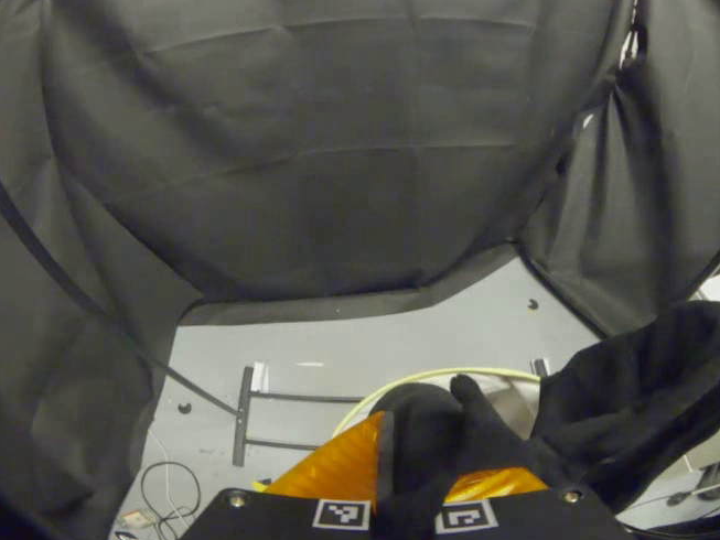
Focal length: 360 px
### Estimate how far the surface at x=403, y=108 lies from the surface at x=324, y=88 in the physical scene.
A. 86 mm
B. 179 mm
B.

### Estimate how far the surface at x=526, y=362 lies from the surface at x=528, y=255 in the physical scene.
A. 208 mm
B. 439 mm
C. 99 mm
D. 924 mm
B.

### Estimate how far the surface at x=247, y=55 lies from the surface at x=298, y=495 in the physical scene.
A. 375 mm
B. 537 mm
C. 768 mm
C.

